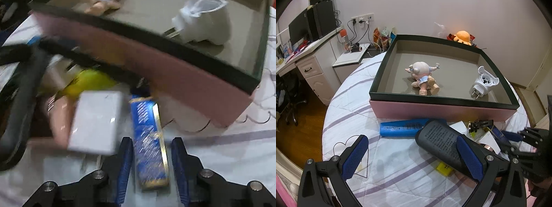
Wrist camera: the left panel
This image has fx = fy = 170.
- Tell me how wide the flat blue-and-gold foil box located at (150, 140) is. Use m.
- around 0.021 metres
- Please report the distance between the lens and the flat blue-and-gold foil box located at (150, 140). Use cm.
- around 11.3 centimetres
